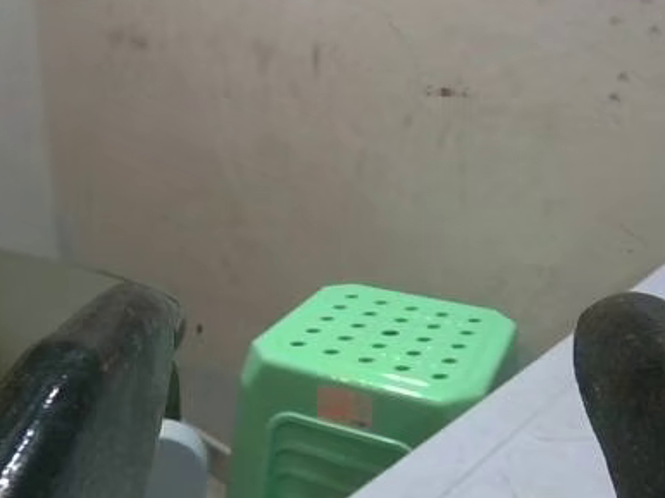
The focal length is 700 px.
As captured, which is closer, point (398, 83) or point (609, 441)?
point (609, 441)

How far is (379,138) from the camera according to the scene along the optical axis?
990mm

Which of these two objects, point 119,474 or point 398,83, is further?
point 398,83

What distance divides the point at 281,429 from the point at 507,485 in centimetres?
49.1

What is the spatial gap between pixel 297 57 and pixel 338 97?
3.74 inches

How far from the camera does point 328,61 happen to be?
1.017m

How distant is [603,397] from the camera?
93mm

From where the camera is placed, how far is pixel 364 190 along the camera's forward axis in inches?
40.20

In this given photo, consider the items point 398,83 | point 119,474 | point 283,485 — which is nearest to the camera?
point 119,474

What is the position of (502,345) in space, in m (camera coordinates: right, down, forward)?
(0.193, 0.110, 0.793)

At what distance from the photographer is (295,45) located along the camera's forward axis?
3.430 ft

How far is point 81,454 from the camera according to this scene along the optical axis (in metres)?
0.064

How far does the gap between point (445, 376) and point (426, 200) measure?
31.0 centimetres

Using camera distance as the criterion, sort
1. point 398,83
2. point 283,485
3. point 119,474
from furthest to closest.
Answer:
point 398,83 > point 283,485 > point 119,474

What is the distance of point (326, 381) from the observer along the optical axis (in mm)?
722

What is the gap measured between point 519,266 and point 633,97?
240 mm

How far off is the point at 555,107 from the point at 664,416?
0.834m

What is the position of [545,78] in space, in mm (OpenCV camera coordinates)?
(256, -204, 854)

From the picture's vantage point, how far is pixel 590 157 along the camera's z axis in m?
0.845

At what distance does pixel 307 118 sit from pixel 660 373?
3.302 ft

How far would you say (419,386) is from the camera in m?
0.708

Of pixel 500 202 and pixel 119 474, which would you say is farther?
pixel 500 202

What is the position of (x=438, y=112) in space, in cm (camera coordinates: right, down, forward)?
(13.9, -17.8, 93.2)
